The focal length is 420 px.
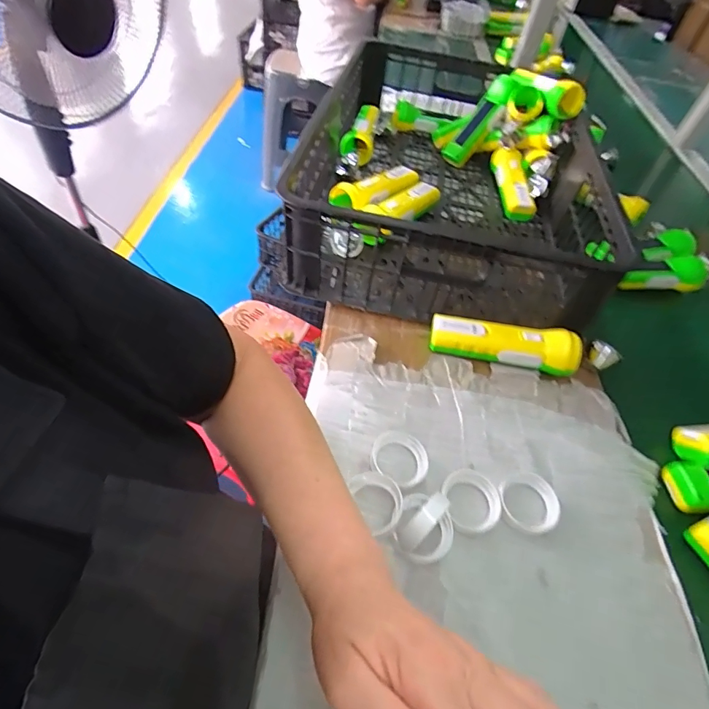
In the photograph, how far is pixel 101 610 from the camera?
0.522 feet

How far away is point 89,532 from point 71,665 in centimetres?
4.3

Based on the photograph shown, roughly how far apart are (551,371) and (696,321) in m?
0.431

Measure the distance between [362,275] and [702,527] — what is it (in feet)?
1.432

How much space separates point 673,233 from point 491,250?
1.177ft

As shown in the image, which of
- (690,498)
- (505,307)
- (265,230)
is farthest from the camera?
(265,230)

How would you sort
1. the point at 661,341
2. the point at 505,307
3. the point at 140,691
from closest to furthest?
1. the point at 140,691
2. the point at 505,307
3. the point at 661,341

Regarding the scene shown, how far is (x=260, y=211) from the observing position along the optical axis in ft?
6.551

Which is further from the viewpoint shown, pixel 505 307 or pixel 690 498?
pixel 505 307

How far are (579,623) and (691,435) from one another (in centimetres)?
22.3

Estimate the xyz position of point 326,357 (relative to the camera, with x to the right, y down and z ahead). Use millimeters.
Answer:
(-32, 3, 480)

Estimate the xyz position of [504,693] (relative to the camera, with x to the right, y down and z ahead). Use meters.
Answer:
(0.065, 0.148, 0.184)

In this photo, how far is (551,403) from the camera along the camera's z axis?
0.458m

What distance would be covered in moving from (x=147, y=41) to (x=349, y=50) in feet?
5.101

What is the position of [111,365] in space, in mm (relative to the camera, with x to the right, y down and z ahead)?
(-112, 5, 195)

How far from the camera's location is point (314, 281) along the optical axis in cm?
52.1

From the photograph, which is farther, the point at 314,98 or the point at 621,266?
the point at 314,98

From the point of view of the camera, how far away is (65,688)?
14.4 centimetres

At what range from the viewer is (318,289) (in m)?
0.524

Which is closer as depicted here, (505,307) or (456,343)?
(456,343)

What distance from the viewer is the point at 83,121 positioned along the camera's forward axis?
763 mm

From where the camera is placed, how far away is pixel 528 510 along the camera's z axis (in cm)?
38.3

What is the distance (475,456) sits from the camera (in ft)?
1.334
